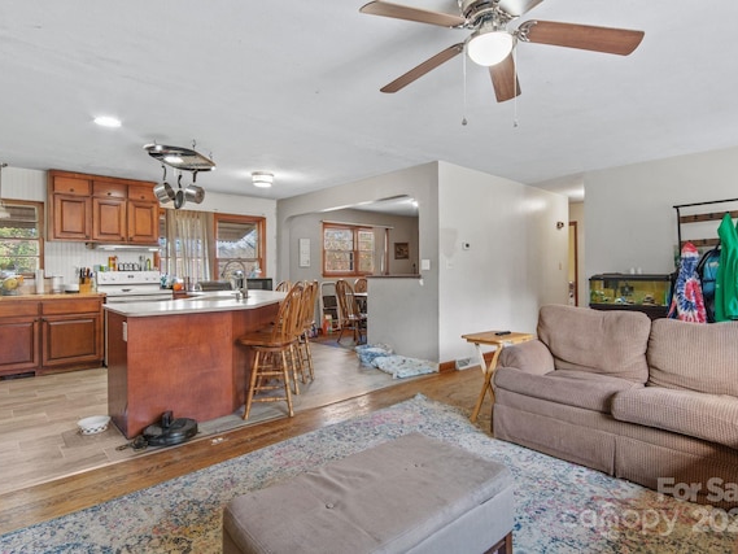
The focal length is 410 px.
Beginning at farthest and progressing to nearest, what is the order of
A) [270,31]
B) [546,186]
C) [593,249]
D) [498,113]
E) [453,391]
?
[546,186] → [593,249] → [453,391] → [498,113] → [270,31]

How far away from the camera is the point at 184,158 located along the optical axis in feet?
12.4

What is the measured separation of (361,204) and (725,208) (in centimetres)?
410

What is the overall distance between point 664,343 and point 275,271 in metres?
5.81

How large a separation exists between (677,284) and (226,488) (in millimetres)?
4276

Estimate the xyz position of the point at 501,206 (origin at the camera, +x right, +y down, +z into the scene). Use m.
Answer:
(1.80, -0.95, 5.56)

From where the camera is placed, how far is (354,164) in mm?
4847

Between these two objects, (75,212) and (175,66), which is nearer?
(175,66)

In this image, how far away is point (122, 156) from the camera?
14.4 feet

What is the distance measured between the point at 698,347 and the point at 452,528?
7.09ft

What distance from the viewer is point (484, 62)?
1832 millimetres

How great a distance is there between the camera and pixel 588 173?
16.7 feet

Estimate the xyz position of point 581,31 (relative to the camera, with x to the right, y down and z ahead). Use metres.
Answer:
(0.90, -1.04, 1.73)

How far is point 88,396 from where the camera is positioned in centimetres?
384

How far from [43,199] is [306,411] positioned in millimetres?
4366

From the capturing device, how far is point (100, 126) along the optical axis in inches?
138

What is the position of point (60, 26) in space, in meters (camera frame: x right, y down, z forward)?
(-1.56, -1.27, 2.11)

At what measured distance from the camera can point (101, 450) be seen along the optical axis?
2.68 metres

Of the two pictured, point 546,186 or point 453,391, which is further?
point 546,186

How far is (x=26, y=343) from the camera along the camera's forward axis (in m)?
4.52

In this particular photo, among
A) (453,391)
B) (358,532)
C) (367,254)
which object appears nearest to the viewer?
(358,532)

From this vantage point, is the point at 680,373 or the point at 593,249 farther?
the point at 593,249

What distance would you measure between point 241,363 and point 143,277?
2.97 meters
